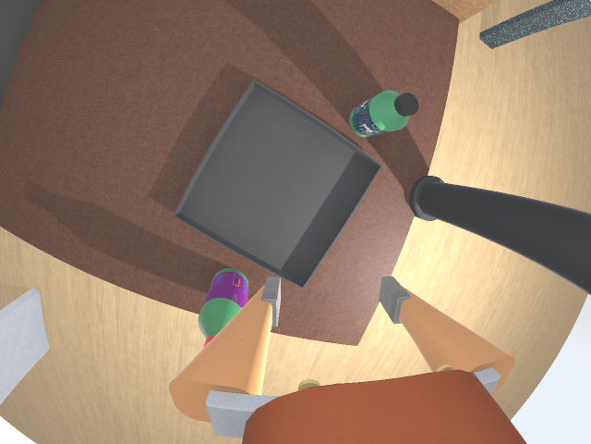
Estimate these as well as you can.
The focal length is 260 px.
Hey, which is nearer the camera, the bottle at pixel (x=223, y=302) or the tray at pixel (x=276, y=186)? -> The bottle
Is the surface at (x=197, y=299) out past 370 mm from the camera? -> Yes
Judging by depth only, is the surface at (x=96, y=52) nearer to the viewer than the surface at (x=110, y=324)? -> Yes
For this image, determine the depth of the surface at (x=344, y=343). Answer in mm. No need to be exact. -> ~529 mm
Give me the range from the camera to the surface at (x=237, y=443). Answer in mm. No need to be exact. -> ~1442 mm
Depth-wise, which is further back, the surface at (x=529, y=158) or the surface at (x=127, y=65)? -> The surface at (x=529, y=158)
